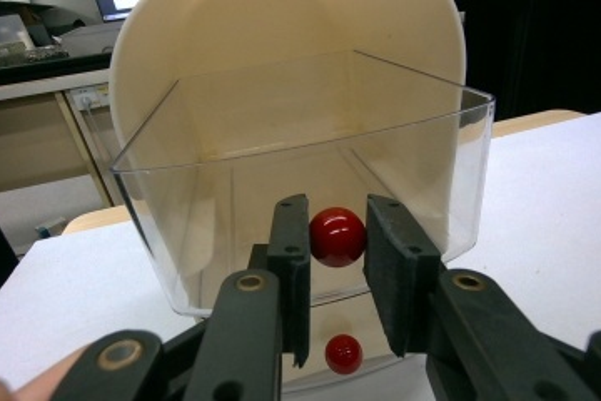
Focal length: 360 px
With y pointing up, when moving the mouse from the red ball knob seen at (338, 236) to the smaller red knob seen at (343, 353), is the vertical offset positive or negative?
Negative
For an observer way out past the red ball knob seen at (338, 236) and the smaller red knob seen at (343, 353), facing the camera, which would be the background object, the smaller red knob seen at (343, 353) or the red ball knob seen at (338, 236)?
The red ball knob
